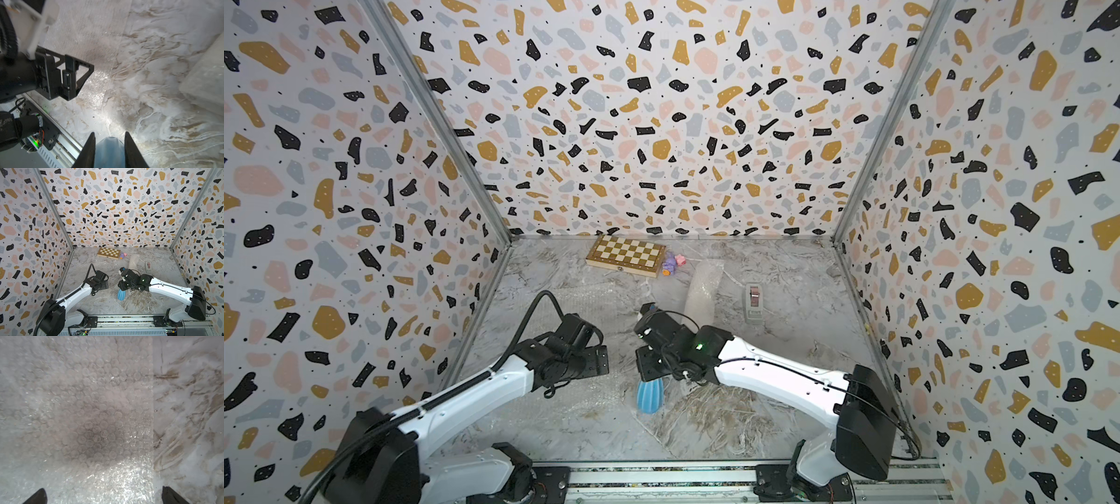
1. Distance the end effector must still advance to draw level with the flat bubble wrap at (85, 410)? In meters, please. Number only.
0.081
2. Please report the left/right offset of the flat bubble wrap at (85, 410) from the gripper. In meters, please. Number only. Positive means right.
-0.027
